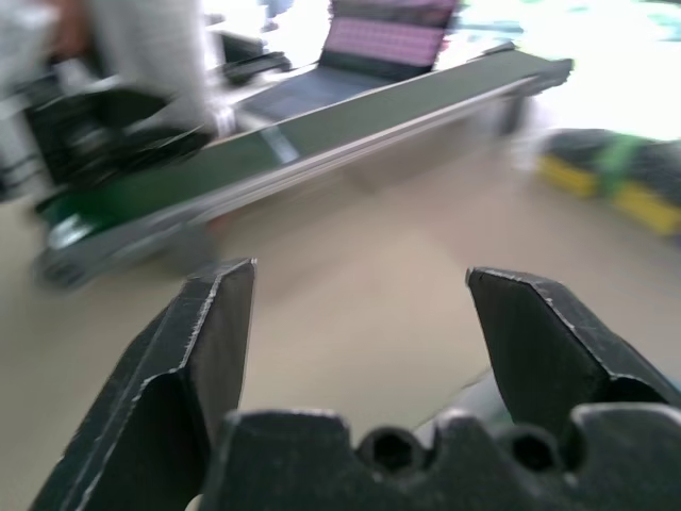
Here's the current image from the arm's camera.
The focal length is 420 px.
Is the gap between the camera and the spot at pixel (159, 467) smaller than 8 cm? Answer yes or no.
Yes.
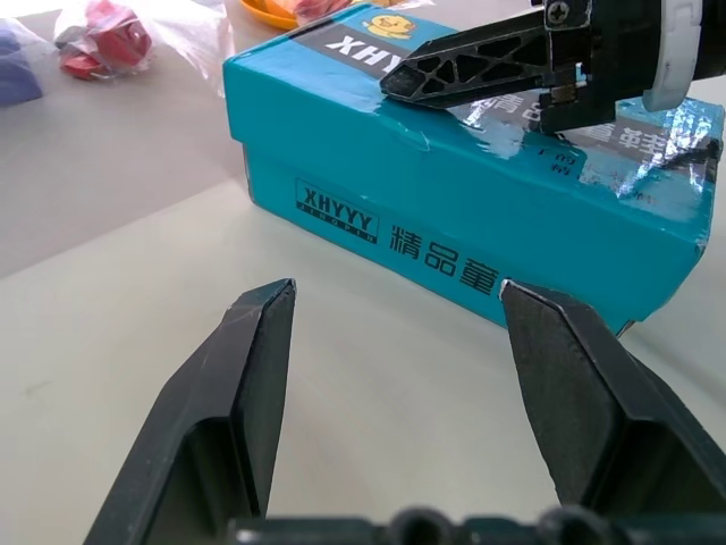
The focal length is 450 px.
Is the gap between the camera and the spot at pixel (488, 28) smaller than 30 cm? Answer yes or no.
Yes.
